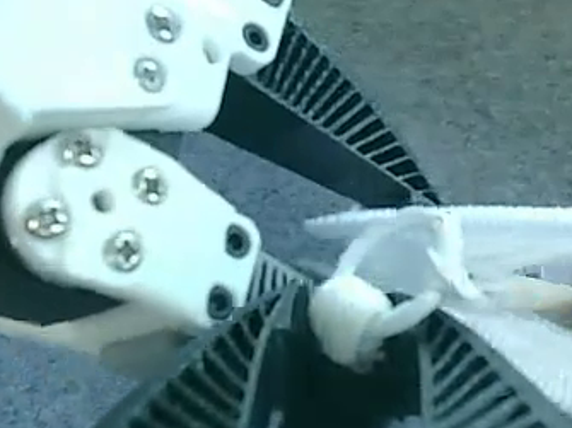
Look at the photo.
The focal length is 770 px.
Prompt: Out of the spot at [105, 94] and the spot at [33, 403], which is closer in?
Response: the spot at [105, 94]

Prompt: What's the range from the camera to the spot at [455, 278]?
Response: about 0.116 m

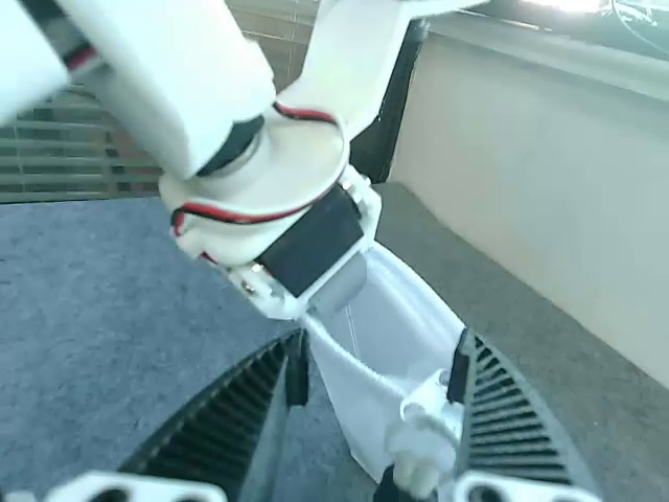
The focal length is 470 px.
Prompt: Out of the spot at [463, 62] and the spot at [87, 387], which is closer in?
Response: the spot at [87, 387]

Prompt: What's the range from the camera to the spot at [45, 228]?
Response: about 0.503 m

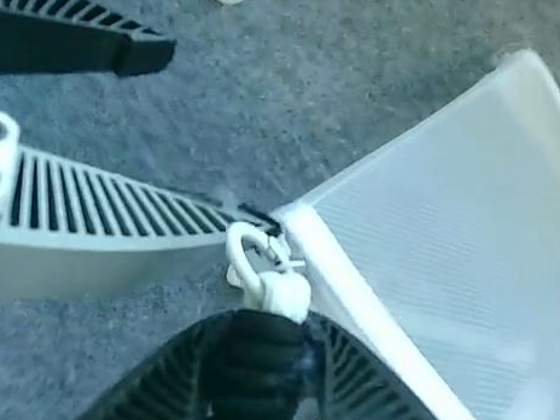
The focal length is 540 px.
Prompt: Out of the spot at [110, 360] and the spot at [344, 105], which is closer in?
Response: the spot at [110, 360]

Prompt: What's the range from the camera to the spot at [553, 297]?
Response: about 0.266 m

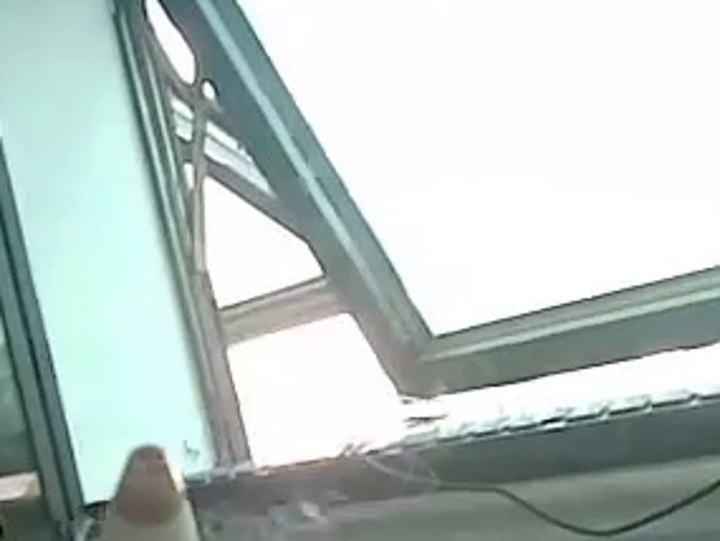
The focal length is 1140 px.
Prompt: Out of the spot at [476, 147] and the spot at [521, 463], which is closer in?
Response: the spot at [521, 463]

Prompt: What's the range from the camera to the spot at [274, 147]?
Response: about 1.083 m

